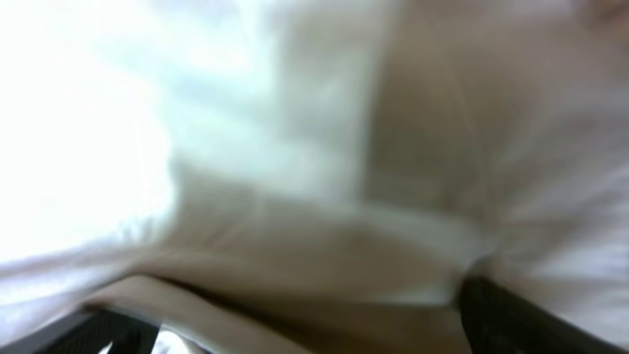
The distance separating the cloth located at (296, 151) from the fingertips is 1.7 in.
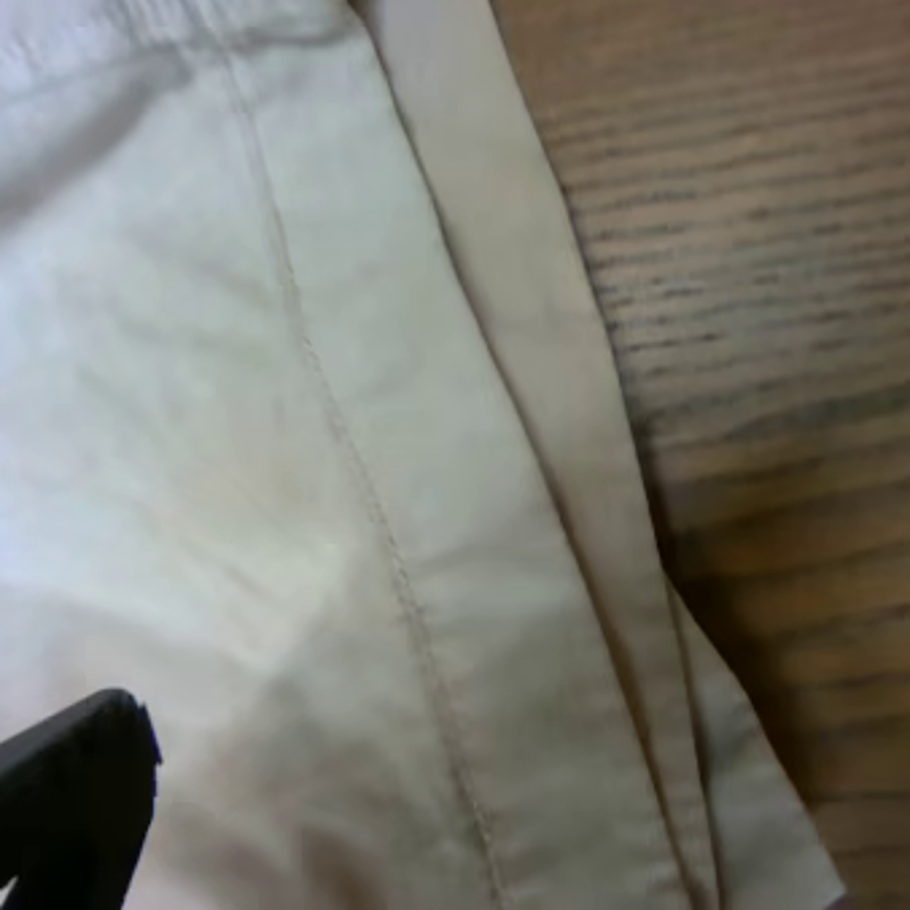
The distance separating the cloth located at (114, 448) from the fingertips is 5.1 in.
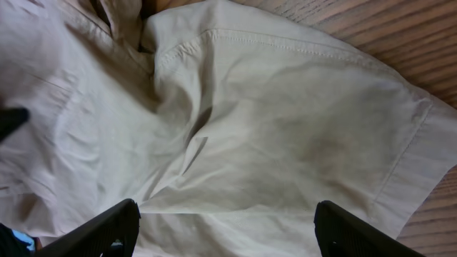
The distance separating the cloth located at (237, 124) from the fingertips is 3.6 in.
